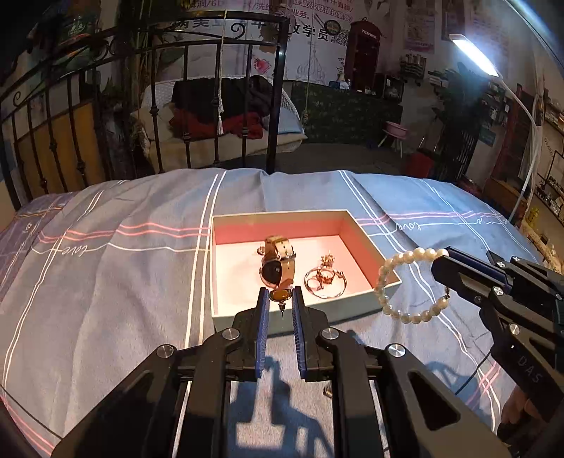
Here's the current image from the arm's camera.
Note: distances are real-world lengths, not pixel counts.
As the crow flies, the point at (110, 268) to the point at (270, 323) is 22.3 cm.
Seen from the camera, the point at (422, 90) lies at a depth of 203.9 cm.
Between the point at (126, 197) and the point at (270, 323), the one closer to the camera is the point at (270, 323).
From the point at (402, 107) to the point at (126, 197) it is 358.7 cm.
